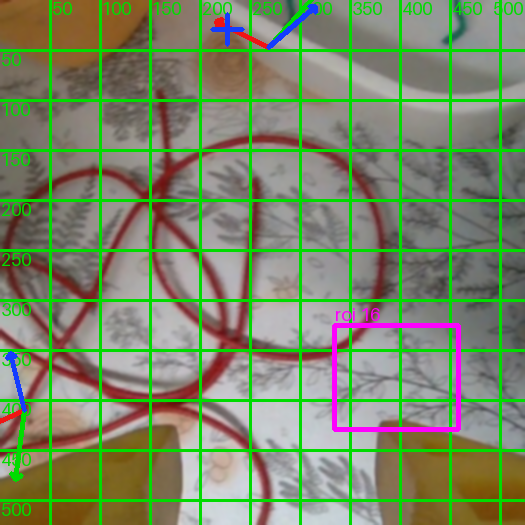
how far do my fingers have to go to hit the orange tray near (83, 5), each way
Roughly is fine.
left 78 millimeters, then up 63 millimeters, then forward 179 millimeters
